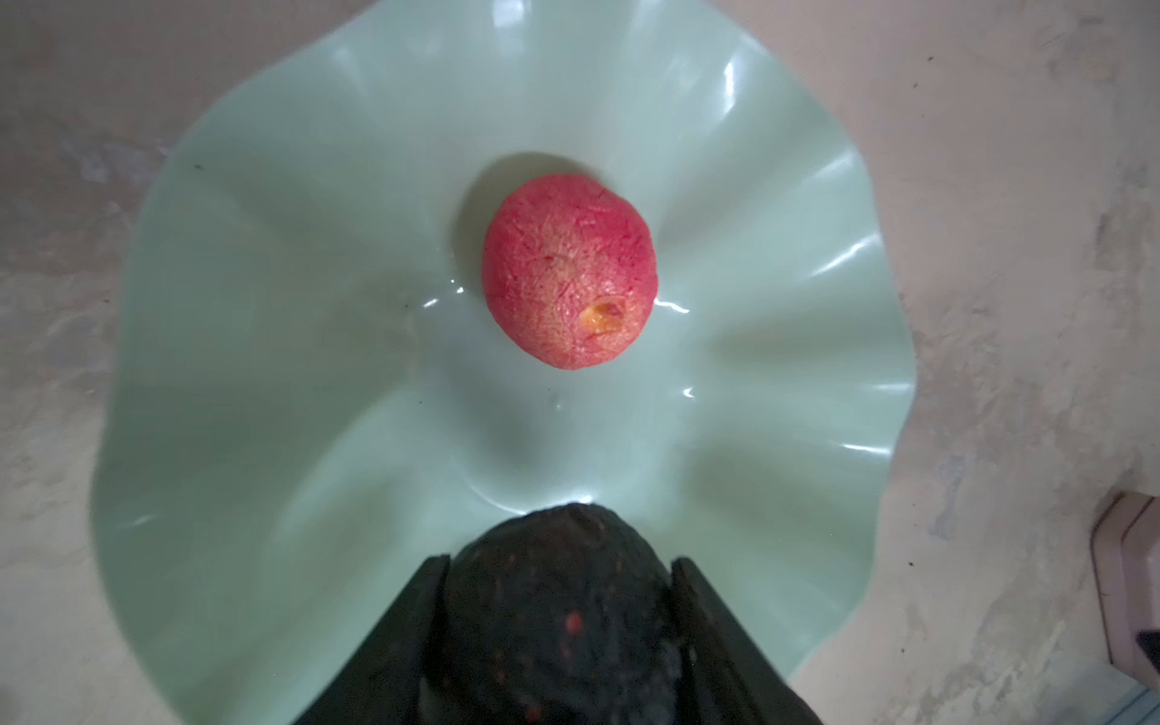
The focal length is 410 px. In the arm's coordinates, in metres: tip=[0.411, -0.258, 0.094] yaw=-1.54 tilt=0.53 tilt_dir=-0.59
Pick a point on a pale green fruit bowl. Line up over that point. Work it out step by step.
Pale green fruit bowl: at (755, 401)
Where the gripper would land: (555, 585)
Gap right in the picture ~ 0.109 m
Gap up in the picture ~ 0.026 m
Picture right, in the arm's axes = (cos(yaw), sin(yaw)) = (cos(-1.54), sin(-1.54)) = (0.031, -1.000)
Picture up, in the arm's axes = (-sin(yaw), cos(yaw)) = (1.000, 0.031)
Move = gap right * picture right + gap up * picture up = 0.109 * (0.031, -1.000) + 0.026 * (1.000, 0.031) = (0.029, -0.108) m
Target = tip + move = (0.411, -0.258) + (0.029, -0.108) = (0.440, -0.366) m
Length of the move = sqrt(0.029**2 + (-0.108)**2) = 0.112 m
Already lined up (within 0.02 m)? 0.112 >= 0.02, so no
